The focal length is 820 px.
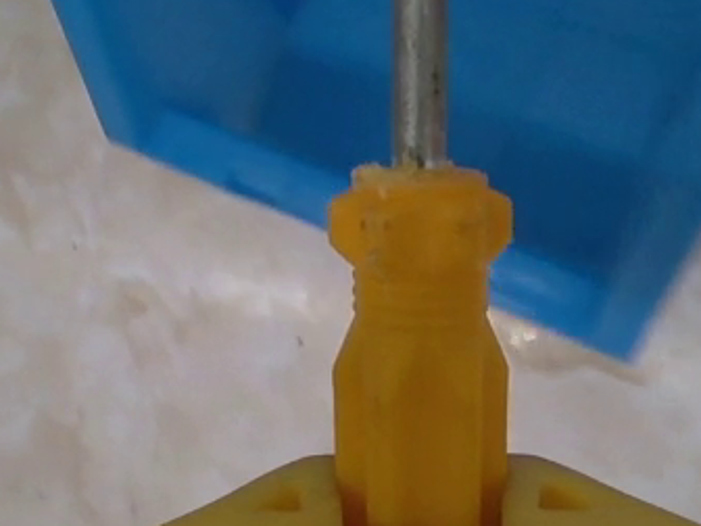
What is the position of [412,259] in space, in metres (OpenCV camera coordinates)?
(0.006, 0.000, 0.077)

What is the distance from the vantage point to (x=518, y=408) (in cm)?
25.1

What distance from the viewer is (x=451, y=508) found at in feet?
0.25

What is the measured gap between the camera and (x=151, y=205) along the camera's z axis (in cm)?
28.9

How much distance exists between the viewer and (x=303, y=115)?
0.895ft

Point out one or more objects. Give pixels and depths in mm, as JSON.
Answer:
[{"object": "screwdriver", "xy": [420, 330], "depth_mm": 77}]

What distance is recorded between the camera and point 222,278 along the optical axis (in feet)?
0.92

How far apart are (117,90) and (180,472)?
133 mm

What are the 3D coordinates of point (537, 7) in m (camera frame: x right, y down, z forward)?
(0.059, -0.081, 0.253)

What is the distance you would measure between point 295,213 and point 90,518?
0.14 meters

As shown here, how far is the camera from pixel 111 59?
7.92 inches

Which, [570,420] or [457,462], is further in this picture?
[570,420]

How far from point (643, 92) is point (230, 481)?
0.591 ft

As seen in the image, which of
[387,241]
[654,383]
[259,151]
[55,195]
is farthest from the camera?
[55,195]

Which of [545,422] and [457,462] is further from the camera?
[545,422]

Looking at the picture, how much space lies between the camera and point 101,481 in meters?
0.29

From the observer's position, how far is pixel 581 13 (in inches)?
9.81

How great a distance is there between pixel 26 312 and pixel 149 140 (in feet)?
0.35
